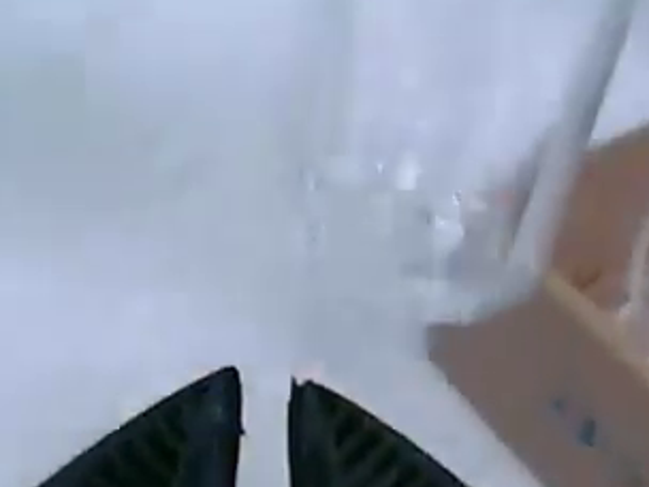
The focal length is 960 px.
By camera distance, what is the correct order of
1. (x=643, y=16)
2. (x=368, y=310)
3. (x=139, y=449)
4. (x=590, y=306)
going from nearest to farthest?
(x=139, y=449) → (x=590, y=306) → (x=368, y=310) → (x=643, y=16)

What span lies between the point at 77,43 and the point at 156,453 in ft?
0.834

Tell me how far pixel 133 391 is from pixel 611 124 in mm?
194

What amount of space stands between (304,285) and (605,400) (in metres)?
0.103

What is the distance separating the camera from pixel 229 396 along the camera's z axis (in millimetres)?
138

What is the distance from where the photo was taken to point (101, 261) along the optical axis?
0.271m

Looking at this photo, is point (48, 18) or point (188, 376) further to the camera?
point (48, 18)

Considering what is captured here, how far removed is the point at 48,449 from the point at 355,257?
0.337 ft

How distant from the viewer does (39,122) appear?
1.025 ft

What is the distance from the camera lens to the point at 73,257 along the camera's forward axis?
0.271m

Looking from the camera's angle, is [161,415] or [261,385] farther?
[261,385]

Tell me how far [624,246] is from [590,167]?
0.043 metres

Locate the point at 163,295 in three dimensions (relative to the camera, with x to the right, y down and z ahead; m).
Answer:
(-0.044, 0.014, 0.263)

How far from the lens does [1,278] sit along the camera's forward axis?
26.3 centimetres

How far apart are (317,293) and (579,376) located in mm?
92

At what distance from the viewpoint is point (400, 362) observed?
25.3 centimetres

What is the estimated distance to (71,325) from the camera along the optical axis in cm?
25.3

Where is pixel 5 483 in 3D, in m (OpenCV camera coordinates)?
(-0.074, 0.055, 0.219)

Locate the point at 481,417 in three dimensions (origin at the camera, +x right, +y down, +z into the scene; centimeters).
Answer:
(3.9, 4.4, 24.0)

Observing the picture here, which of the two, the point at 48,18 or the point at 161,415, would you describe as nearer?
the point at 161,415

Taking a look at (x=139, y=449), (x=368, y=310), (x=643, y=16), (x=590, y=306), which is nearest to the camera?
(x=139, y=449)

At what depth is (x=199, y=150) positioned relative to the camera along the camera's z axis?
309 millimetres

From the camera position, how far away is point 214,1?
1.218ft
